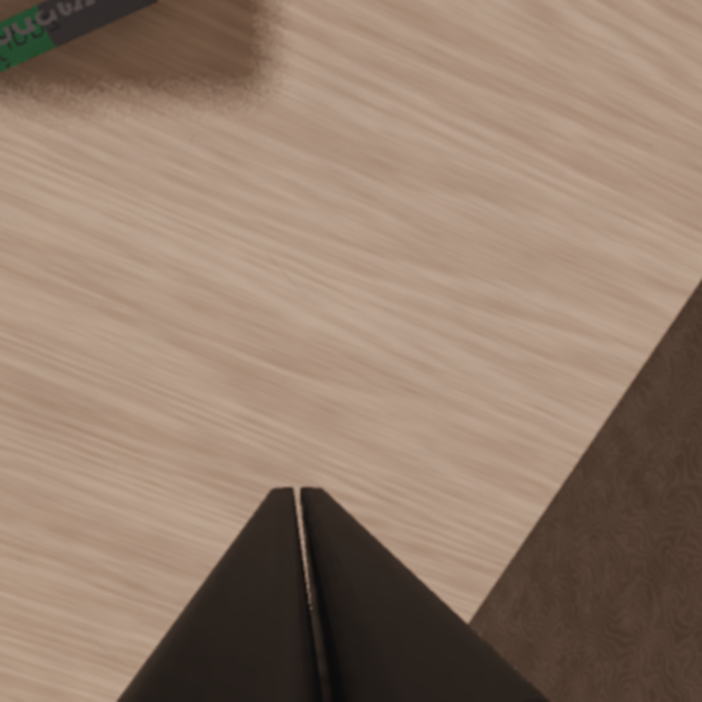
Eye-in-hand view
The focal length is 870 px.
What move do the gripper fingers need, in their own frame, to reach the marker? 8.9 centimeters to the left / 5.9 centimeters up / 18.0 centimeters forward
What move do the gripper fingers need, in their own frame, to reach pixel 101,172? 6.0 centimeters to the left / 1.4 centimeters up / 19.4 centimeters forward
What move do the gripper fingers need, in their own frame, to reach pixel 11,97? 9.1 centimeters to the left / 4.1 centimeters up / 19.4 centimeters forward
what's the side-to-side gap from the fingers to pixel 421,413 6.7 centimeters to the right
how far do the fingers have to go forward to get to pixel 421,413 about 19.5 centimeters
